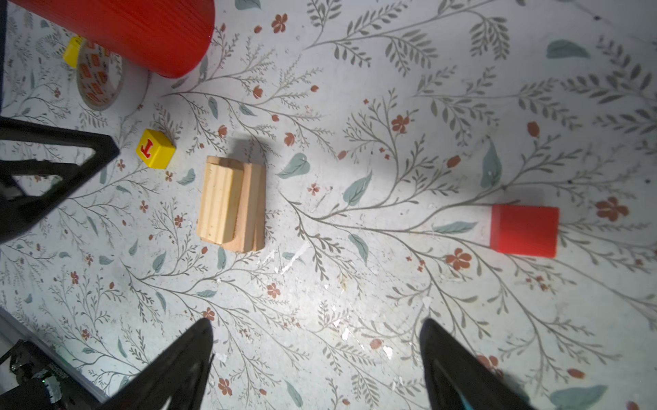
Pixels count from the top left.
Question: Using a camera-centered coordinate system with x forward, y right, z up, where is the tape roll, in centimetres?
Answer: (29.2, -27.3, 16.3)

